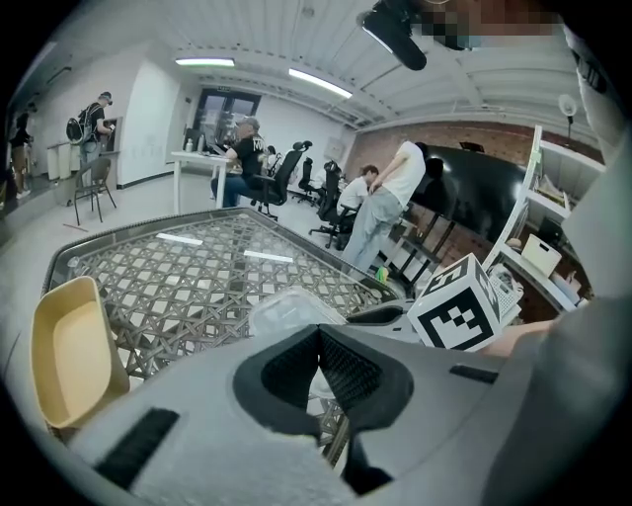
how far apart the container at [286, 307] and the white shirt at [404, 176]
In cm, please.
130.9 centimetres

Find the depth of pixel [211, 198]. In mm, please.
2215 millimetres

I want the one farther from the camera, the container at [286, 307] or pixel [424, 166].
pixel [424, 166]

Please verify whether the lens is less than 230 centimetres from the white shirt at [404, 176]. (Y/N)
Y

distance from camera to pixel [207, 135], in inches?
47.0 inches

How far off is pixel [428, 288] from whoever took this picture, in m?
0.134 metres

